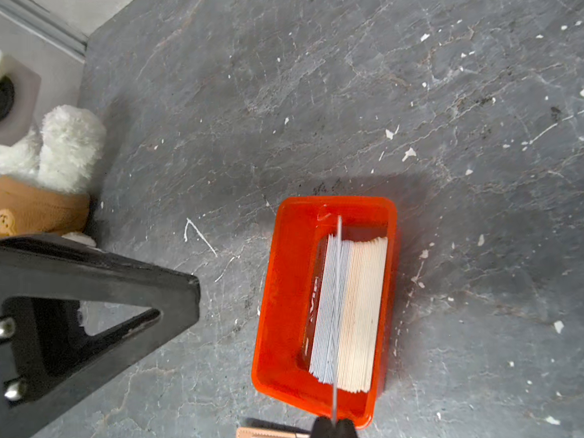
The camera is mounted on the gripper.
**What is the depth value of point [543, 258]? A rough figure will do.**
7 inches.

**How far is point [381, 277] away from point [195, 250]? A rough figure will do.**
9 inches.

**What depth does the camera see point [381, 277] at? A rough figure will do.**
8 inches.

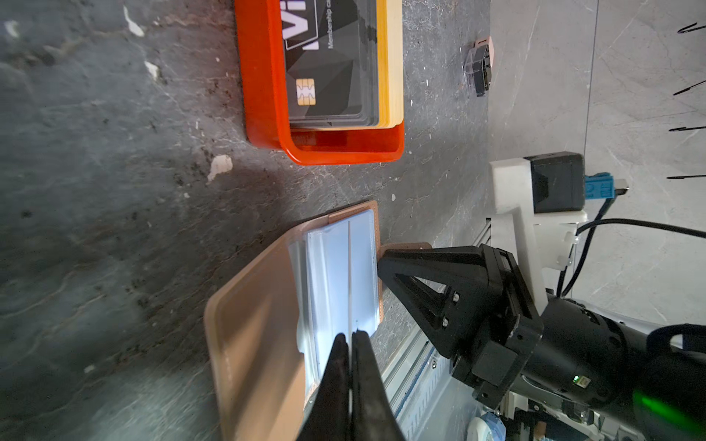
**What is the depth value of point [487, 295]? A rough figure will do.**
6 inches.

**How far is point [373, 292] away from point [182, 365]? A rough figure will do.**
5 inches.

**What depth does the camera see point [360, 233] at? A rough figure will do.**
7 inches.

